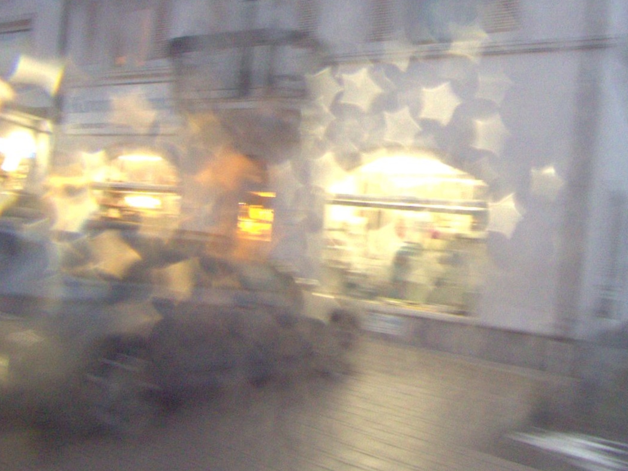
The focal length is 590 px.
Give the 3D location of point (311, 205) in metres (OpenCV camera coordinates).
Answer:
(-0.03, -0.51, 10.76)

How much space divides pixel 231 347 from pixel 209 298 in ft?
1.53

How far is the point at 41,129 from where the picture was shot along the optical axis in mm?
15337

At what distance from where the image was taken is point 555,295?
8183 mm

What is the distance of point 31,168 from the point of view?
15.3m

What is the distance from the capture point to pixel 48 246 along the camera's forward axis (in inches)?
167

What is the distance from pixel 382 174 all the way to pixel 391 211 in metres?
0.81

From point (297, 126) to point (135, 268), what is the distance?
6.55 metres

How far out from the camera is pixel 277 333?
19.3 ft

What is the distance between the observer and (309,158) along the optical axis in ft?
35.6

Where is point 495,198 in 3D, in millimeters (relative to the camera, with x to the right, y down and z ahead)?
(2766, -545, 8794)

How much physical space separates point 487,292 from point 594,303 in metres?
1.64

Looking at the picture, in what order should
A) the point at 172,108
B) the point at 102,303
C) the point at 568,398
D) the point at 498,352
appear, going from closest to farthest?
the point at 102,303, the point at 568,398, the point at 498,352, the point at 172,108

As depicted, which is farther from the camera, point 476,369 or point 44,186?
point 44,186

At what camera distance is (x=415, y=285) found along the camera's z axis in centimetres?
1045

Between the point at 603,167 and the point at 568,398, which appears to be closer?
the point at 568,398

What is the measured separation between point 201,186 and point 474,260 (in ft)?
18.3

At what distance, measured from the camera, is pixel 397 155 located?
9887 millimetres

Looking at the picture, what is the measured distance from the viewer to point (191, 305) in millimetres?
4903

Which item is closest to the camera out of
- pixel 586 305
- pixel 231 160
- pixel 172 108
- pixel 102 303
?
pixel 102 303

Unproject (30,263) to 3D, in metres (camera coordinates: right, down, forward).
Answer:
(-1.78, 0.18, 4.07)

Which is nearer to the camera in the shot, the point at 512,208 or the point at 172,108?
the point at 512,208

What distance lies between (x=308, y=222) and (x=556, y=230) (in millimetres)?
4375
